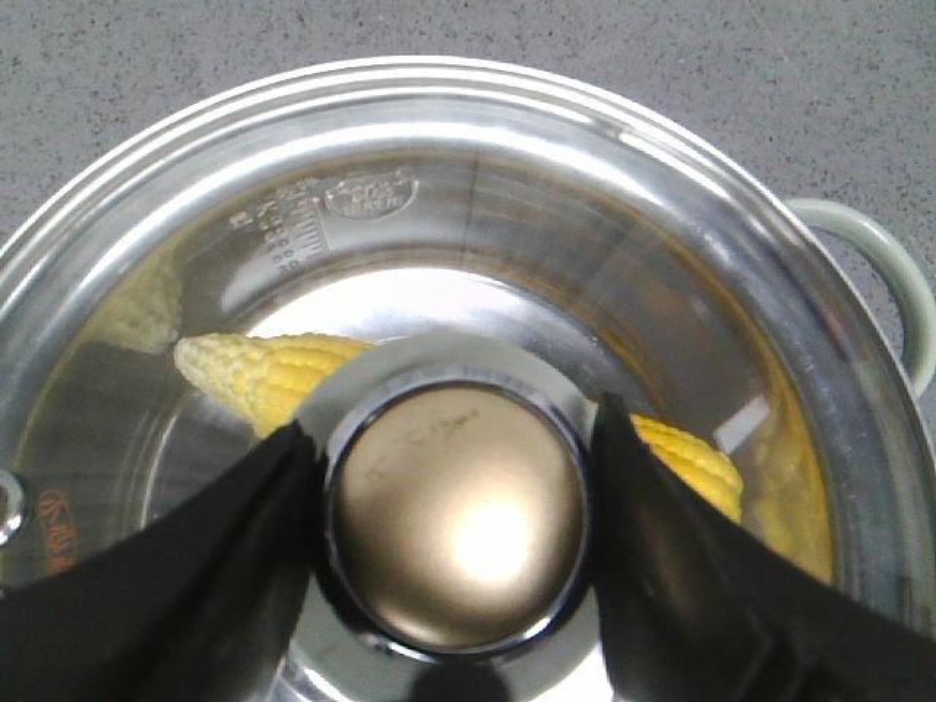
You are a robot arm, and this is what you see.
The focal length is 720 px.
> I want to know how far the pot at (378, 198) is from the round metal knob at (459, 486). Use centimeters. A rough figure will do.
13 centimeters
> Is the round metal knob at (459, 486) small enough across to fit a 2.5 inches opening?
yes
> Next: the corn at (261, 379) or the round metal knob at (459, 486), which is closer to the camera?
The round metal knob, I think.
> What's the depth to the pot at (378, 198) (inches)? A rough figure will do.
Somewhere near 8 inches.
